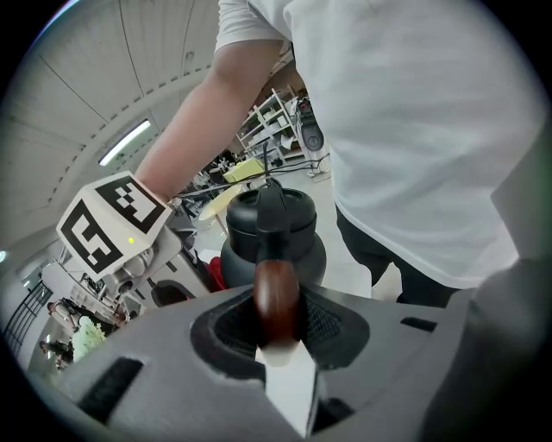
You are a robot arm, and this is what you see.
what is distance of pixel [283, 117] to the camera
Give it in m.
2.973
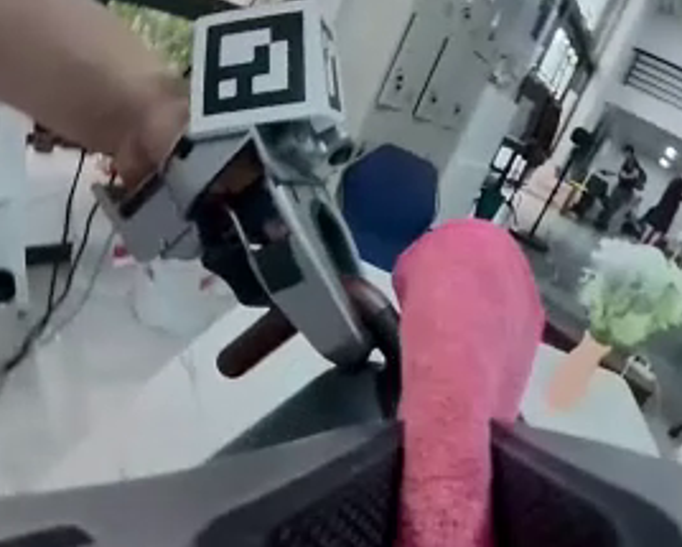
what is distance of pixel [627, 301] to the camera
Give it in m.
0.454
